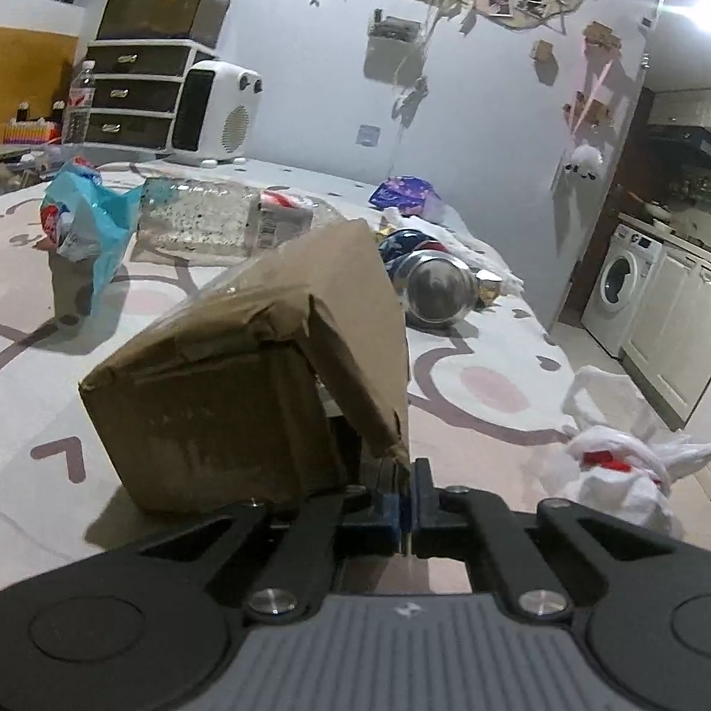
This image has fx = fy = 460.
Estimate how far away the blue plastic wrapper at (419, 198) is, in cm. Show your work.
Actual size ~ 12.7 cm
Edges: (376, 188), (444, 204)
Apparent size = sqrt((444 - 376)**2 + (204 - 188)**2) = 70 px
Depth = focal length * actual size / apparent size = 460 * 12.7 / 70 = 83.5 cm
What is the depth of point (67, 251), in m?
0.205
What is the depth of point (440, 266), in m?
0.341
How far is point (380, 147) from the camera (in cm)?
112.6
